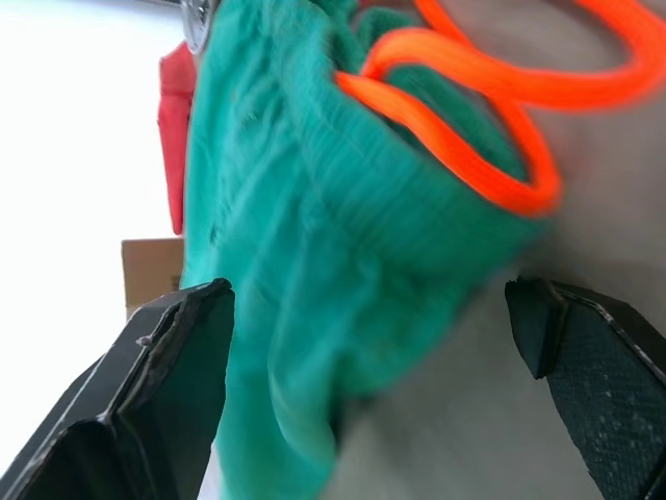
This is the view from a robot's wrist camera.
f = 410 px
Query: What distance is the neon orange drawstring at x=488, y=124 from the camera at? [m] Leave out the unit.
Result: 0.083
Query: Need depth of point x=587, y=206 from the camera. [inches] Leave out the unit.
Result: 3.3
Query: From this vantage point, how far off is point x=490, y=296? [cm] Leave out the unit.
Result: 9.5
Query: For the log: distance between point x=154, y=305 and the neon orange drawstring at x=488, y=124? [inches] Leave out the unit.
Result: 3.0
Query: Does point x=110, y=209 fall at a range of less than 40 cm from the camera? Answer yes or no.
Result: no
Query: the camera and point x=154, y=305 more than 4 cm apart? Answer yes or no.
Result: yes
